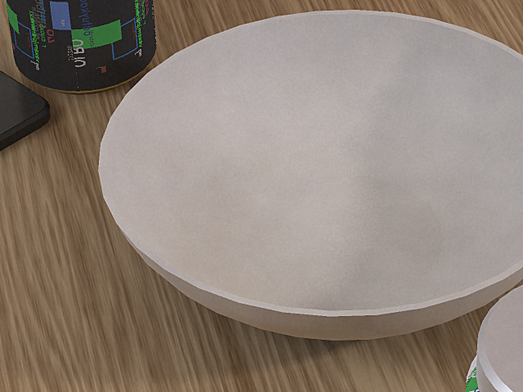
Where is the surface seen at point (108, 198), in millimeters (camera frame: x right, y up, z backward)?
(-59, -1, -794)

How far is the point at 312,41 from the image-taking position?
889 mm

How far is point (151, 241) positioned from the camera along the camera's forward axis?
2.659 ft

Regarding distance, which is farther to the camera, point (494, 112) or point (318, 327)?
point (494, 112)

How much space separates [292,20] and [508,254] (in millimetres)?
149

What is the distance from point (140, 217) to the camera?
0.819 metres

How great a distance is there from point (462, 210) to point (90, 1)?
188 millimetres

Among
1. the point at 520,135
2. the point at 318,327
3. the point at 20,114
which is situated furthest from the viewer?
the point at 20,114

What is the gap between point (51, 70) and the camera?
0.920 m

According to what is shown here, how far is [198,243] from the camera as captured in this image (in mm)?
834

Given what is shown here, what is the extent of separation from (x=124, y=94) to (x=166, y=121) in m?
0.075

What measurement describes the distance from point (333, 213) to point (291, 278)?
4.4cm

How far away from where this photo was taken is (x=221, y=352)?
798 mm

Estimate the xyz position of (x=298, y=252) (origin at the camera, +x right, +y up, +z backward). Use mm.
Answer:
(15, -23, -835)

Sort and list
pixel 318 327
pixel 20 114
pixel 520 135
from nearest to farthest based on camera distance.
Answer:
1. pixel 318 327
2. pixel 520 135
3. pixel 20 114

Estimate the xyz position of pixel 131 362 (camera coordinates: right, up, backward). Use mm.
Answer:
(-50, -64, -796)

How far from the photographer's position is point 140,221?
817 millimetres

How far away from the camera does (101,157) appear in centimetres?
81.5

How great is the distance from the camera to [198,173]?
861 mm

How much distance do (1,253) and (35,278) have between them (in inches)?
0.87

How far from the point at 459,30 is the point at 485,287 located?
0.533ft

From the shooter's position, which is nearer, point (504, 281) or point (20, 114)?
point (504, 281)

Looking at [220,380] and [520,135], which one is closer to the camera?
[220,380]
